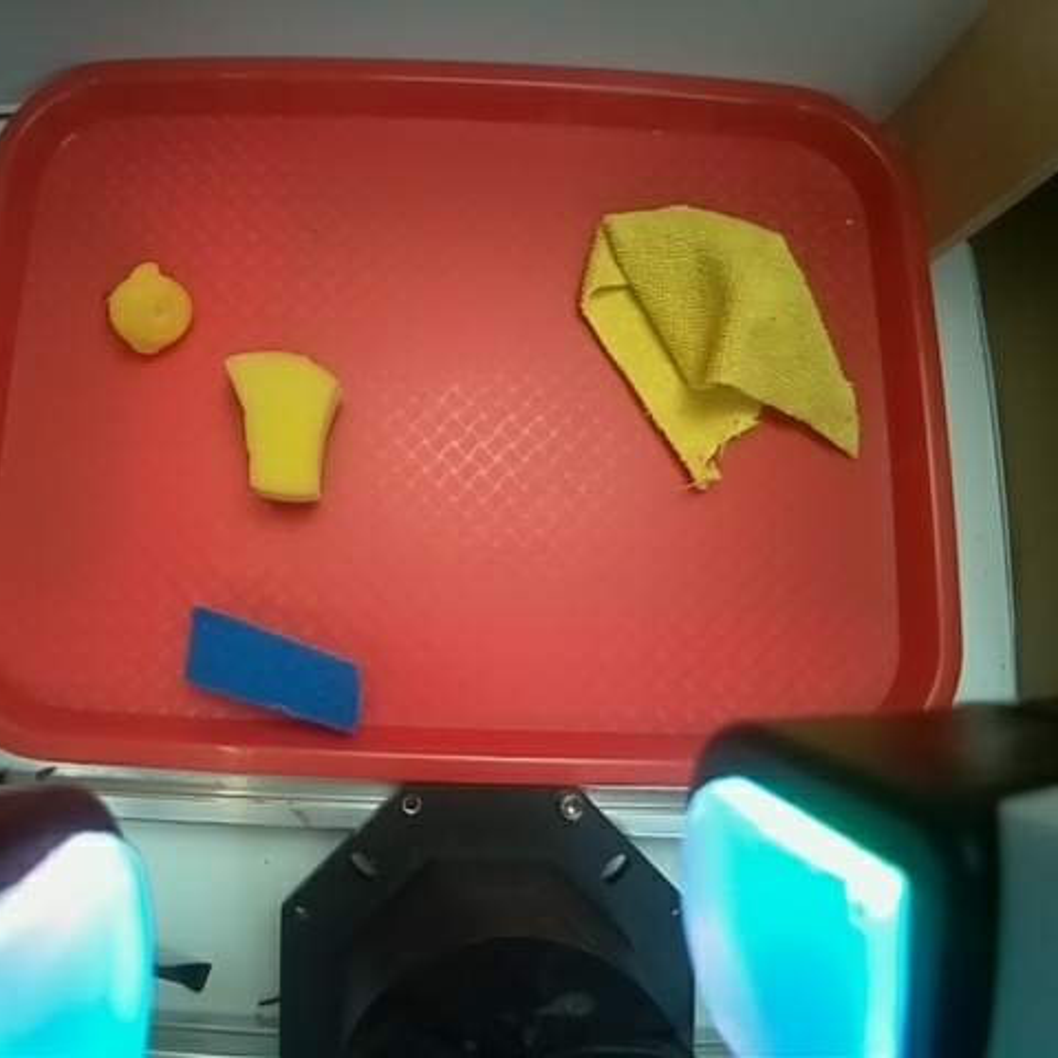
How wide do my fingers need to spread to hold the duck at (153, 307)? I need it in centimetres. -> 3.2 cm
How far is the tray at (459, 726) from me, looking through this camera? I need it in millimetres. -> 293 mm
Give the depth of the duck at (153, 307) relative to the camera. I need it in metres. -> 0.298 m
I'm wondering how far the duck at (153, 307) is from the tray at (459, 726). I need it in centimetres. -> 21.3 cm
